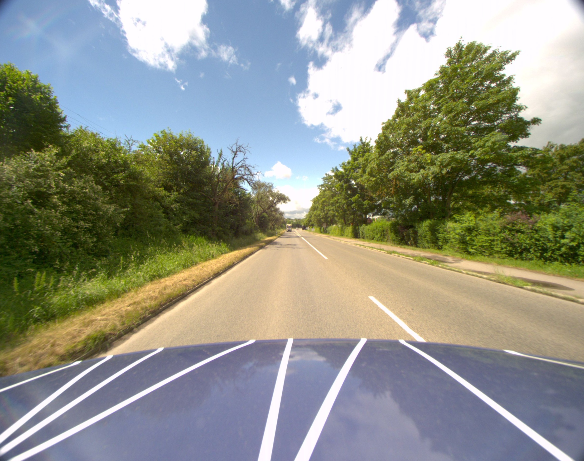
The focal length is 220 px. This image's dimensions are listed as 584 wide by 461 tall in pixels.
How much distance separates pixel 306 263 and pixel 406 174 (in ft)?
31.4

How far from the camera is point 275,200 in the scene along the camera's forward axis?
41.5 meters

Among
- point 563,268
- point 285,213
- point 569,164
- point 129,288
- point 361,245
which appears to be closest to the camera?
point 129,288

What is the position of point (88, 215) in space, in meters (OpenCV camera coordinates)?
(-7.11, -0.54, 7.52)

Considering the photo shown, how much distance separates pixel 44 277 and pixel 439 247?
1853cm

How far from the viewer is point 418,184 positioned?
14357 millimetres

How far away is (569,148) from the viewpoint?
78.0 feet

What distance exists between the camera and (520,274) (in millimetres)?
7597

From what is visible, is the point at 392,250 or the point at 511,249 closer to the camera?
the point at 511,249

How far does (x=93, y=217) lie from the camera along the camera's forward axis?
25.0 feet

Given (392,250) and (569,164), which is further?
(569,164)

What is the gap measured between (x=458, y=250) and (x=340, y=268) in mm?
8341

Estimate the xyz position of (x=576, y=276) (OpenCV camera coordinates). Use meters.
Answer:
(8.69, 1.40, 6.65)

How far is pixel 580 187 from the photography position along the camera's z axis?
2291 cm

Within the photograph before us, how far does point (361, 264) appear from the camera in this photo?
32.1 ft

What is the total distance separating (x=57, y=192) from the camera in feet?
22.8

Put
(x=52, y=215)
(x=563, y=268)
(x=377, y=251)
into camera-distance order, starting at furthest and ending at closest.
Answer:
(x=377, y=251)
(x=563, y=268)
(x=52, y=215)

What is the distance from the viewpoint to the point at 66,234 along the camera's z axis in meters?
6.87

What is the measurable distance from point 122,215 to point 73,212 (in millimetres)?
3750

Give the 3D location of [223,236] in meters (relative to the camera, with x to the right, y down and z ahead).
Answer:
(-6.06, 0.56, 19.23)

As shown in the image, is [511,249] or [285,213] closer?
[511,249]

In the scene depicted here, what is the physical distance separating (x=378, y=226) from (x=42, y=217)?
2500 cm

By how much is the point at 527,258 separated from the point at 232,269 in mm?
12228
